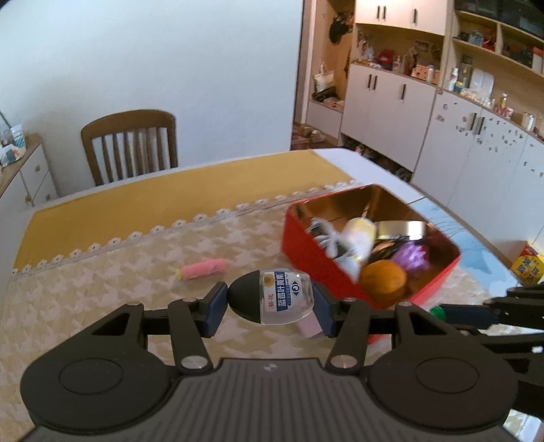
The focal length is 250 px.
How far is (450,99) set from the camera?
4.585 ft

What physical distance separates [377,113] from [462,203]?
114.2cm

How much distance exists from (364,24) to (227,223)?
8.554 ft

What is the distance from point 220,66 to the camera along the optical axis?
98.5 centimetres

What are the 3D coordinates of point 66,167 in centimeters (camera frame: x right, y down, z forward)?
(-93.6, -27.1, 86.4)

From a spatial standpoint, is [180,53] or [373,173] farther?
[180,53]

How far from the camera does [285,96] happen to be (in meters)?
1.243

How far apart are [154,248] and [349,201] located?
0.295m

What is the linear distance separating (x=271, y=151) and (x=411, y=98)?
138.9cm

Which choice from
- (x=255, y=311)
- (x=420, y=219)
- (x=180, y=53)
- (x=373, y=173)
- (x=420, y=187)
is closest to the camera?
(x=255, y=311)

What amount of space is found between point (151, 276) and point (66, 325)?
0.443ft

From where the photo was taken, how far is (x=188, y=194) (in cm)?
43.8

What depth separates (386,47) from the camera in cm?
195.1

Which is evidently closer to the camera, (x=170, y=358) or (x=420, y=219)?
(x=170, y=358)

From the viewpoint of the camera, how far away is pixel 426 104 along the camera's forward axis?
1604mm

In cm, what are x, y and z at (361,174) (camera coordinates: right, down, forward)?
(21.0, -12.1, 55.4)

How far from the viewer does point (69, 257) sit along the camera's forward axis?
296 mm

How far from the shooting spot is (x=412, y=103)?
1712 millimetres

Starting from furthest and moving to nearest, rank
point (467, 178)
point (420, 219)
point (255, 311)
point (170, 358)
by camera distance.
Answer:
point (467, 178) > point (420, 219) > point (170, 358) > point (255, 311)

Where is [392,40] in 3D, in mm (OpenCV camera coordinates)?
(1247, -1902, 1844)

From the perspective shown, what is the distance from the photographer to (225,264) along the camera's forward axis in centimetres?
30.7

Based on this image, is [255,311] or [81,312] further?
[81,312]

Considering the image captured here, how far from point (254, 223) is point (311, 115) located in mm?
2965
